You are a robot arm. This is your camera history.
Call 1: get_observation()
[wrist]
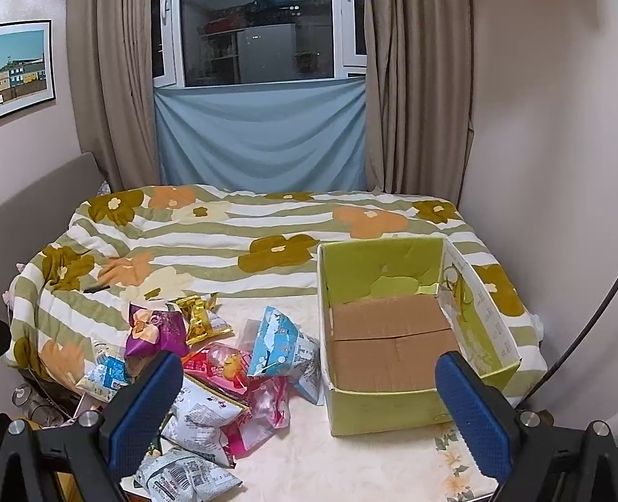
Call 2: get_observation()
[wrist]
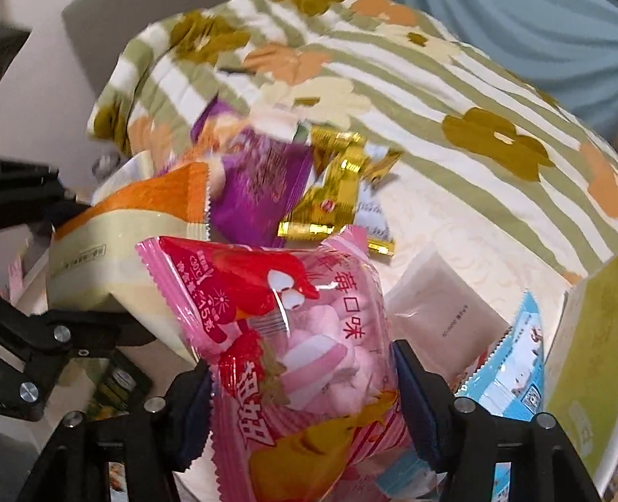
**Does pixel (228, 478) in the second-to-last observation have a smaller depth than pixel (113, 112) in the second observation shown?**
yes

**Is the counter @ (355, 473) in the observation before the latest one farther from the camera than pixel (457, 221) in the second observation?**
yes

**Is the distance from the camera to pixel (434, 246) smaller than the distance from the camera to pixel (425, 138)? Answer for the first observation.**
yes

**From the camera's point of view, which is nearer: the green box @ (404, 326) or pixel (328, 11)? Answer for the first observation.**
the green box @ (404, 326)

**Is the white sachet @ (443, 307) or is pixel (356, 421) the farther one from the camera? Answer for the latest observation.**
the white sachet @ (443, 307)

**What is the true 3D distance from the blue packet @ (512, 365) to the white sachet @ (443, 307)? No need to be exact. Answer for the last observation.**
3 inches

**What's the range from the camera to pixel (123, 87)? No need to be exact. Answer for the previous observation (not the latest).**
48 inches

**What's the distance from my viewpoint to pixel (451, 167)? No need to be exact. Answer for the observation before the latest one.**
58 inches

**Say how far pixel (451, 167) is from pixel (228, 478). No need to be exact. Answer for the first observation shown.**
65 inches

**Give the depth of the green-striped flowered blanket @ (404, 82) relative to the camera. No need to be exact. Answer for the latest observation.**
26 inches

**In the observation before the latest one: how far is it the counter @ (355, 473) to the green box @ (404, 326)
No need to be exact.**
11 inches

